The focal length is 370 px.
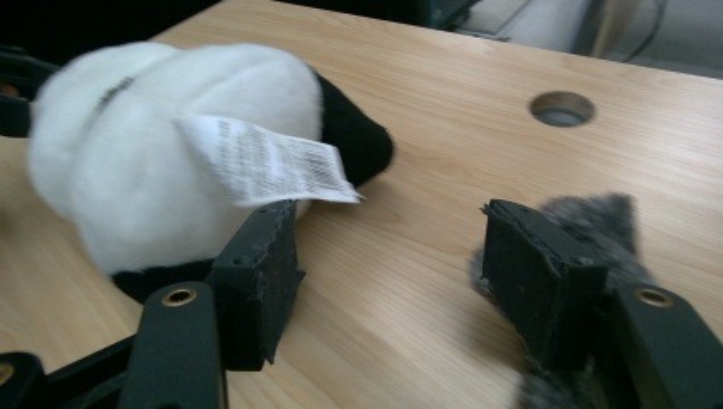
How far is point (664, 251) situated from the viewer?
0.208 meters

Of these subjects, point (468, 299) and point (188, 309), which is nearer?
point (188, 309)

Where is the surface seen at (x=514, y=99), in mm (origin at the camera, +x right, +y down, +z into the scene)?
(132, -90, 317)

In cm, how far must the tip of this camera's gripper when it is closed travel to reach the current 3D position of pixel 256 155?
5.6

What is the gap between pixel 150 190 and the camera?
0.500 feet

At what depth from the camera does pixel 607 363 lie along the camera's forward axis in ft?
0.216

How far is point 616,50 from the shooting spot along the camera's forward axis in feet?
4.483

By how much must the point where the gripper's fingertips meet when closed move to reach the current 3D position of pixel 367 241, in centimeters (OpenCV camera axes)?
(-0.4, 1.8, 13.3)

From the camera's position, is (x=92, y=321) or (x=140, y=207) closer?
(x=140, y=207)

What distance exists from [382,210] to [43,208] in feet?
0.991

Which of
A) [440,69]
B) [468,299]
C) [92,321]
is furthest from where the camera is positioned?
[440,69]

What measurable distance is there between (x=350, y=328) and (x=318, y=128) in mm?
111

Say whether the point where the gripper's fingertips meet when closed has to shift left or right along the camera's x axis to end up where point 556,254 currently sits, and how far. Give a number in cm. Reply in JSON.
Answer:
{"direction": "right", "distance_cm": 2.9}

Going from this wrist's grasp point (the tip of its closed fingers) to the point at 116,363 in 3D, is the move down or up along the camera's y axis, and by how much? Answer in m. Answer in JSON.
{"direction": "down", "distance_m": 0.020}

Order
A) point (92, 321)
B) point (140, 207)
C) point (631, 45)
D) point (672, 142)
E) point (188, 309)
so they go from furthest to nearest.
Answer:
point (631, 45) > point (672, 142) > point (92, 321) > point (140, 207) > point (188, 309)

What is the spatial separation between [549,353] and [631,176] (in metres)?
0.229

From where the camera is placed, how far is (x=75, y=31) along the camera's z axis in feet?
1.761

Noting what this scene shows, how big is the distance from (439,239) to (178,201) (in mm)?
153

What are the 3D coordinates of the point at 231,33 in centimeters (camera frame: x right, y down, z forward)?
(-18.0, -23.8, 51.3)

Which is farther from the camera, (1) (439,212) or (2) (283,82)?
(1) (439,212)

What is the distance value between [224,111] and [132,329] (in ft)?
0.541

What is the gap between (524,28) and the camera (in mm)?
1652

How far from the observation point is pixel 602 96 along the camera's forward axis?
302mm

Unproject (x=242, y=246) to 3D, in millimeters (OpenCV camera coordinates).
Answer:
(-24, 9, 75)

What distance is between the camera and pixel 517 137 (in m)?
0.286

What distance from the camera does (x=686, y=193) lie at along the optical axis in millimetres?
230

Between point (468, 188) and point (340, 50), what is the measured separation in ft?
0.832
